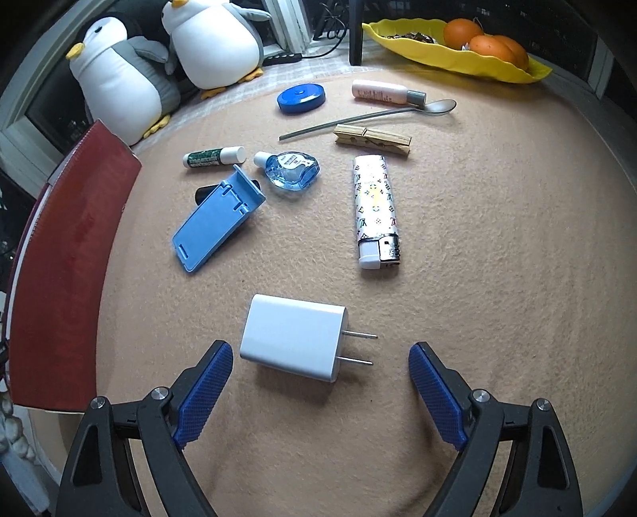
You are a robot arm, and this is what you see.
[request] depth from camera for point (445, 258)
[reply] Approx. 12.8 centimeters.
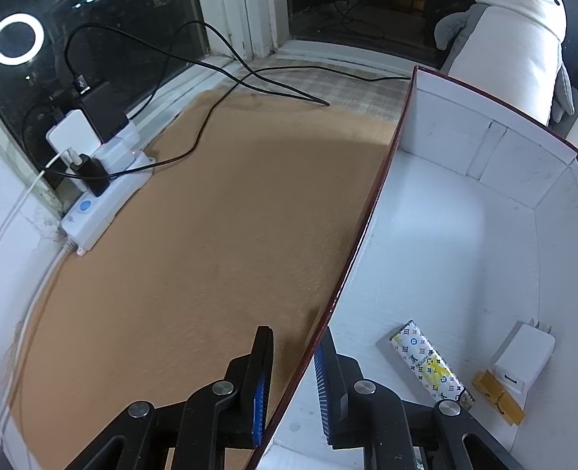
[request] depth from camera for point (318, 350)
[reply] Approx. 9.3 centimeters.
